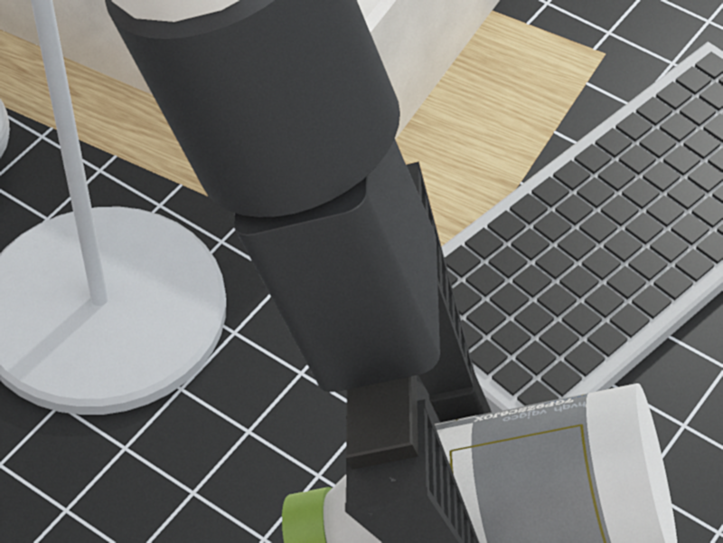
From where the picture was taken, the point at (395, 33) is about 101.2 centimetres away.
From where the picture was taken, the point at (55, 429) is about 95.7 centimetres away.
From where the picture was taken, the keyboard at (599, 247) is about 101.4 centimetres away.
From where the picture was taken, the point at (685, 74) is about 110.0 centimetres away.
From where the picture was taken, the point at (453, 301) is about 53.5 centimetres away.
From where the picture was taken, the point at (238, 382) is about 97.6 centimetres away.
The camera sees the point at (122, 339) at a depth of 97.7 centimetres.
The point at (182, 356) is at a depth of 97.0 centimetres.
